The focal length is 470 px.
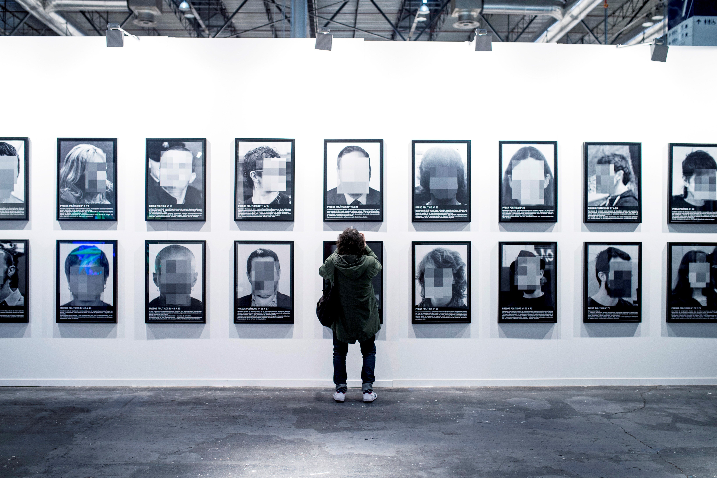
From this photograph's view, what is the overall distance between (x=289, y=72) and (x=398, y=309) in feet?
8.74

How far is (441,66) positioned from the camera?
192 inches

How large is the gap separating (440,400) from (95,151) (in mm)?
4208

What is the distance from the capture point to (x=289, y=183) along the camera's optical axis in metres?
4.80

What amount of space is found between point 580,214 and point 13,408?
5.69 meters

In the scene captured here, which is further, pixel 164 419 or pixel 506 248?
pixel 506 248

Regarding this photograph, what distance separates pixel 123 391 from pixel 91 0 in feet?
20.2

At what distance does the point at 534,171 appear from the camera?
4.88 metres

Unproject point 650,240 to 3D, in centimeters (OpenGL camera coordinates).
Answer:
(306, -2, -498)

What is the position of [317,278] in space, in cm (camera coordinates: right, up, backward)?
(-42, -40, -486)

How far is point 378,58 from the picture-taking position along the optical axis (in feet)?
15.9

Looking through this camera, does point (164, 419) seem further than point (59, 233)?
No

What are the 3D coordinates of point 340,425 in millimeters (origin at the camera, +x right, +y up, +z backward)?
(-148, -1516, -3855)

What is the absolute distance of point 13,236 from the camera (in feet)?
15.9

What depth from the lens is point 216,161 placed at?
15.9ft

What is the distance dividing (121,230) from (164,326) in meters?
1.07

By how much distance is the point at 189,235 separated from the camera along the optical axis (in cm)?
484

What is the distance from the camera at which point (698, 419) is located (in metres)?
4.06

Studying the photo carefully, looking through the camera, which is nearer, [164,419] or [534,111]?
[164,419]

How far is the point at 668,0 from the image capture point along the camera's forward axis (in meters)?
5.78

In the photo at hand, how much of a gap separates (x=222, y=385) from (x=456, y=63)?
4.07 metres
